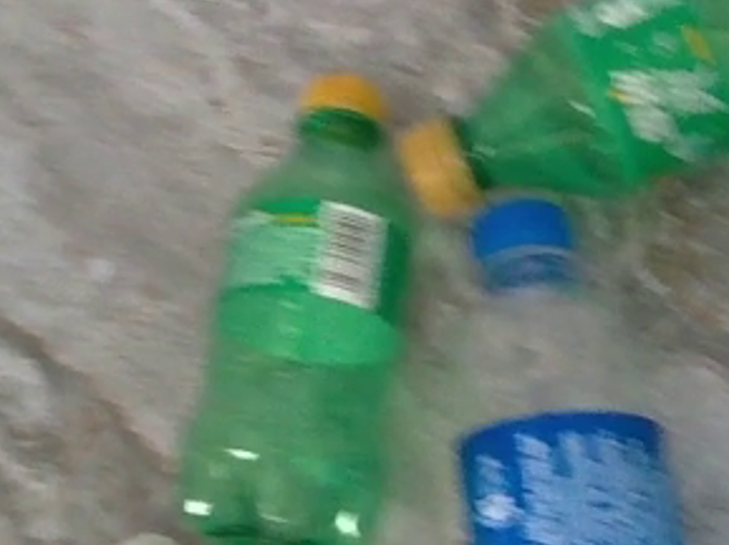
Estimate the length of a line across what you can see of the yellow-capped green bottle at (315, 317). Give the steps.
True size ≈ 5.6 cm
Edges: (216, 304), (401, 329)
Size in the image = √((401 − 216)² + (329 − 304)²) = 187 px
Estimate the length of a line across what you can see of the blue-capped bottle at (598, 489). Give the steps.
True size ≈ 5.2 cm
Edges: (464, 500), (673, 483)
Size in the image = √((673 − 464)² + (500 − 483)²) = 210 px
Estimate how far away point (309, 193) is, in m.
0.30
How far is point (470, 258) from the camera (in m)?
0.33
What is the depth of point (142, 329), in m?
0.37
